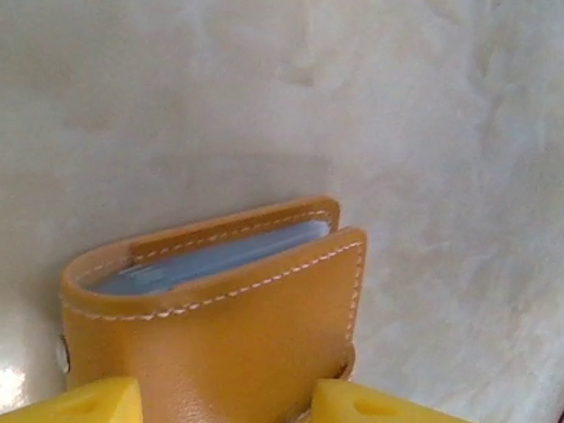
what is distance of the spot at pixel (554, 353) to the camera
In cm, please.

around 34.7 centimetres

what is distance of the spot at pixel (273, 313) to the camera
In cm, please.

around 11.5 centimetres

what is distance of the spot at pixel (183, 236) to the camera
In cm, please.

around 11.5 centimetres

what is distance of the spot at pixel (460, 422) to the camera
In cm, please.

around 7.7 centimetres

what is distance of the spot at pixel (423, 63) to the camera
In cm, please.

around 17.0 centimetres

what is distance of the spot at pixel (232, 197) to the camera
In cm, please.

around 13.1 centimetres

